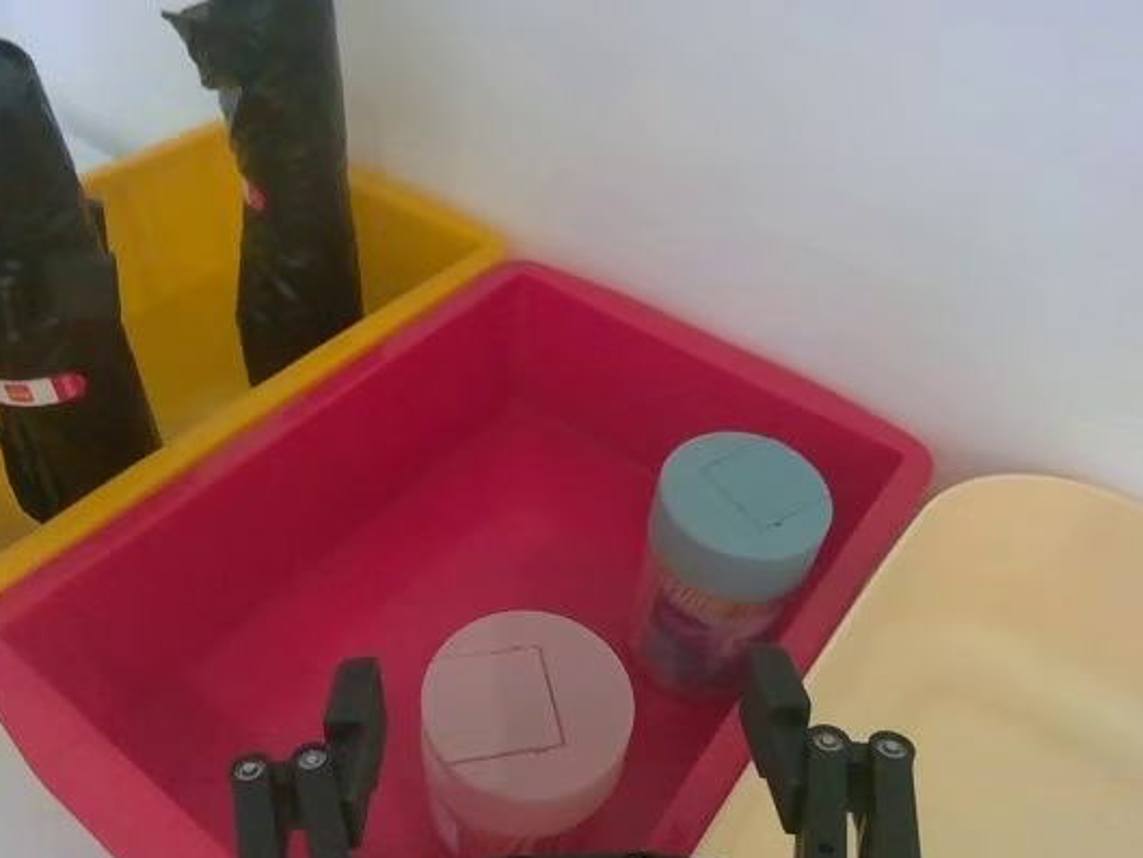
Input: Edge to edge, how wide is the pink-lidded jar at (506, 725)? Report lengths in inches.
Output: 1.8 inches.
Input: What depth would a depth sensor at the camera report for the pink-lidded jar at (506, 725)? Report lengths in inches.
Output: 7.4 inches.
